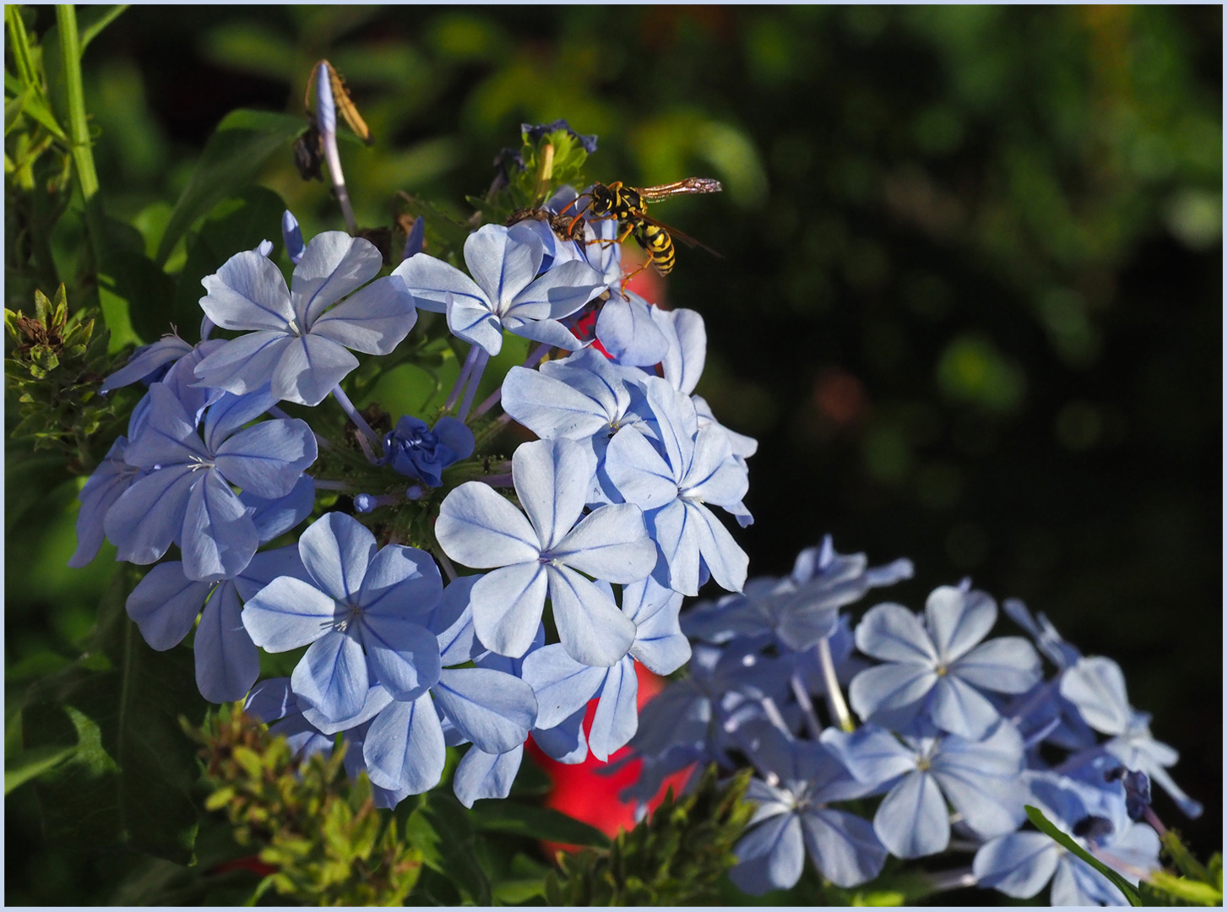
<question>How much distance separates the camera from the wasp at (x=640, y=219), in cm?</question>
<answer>The distance between the lens and the wasp at (x=640, y=219) is 23.8 centimetres.</answer>
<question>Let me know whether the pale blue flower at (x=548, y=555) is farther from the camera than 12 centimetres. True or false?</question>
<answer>True.</answer>
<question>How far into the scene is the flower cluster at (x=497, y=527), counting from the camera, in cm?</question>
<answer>The depth of the flower cluster at (x=497, y=527) is 20.1 centimetres.</answer>
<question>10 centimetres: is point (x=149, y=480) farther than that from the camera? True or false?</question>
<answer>True.</answer>
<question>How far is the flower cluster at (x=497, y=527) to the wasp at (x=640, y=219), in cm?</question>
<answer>The real-world distance between the flower cluster at (x=497, y=527) and the wasp at (x=640, y=219) is approximately 5.9 centimetres.</answer>
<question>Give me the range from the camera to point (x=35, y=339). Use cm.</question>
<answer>From the look of it, point (x=35, y=339) is 20.6 centimetres from the camera.</answer>
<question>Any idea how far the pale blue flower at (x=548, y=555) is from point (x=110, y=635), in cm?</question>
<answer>The distance of the pale blue flower at (x=548, y=555) from point (x=110, y=635) is about 6.7 centimetres.</answer>
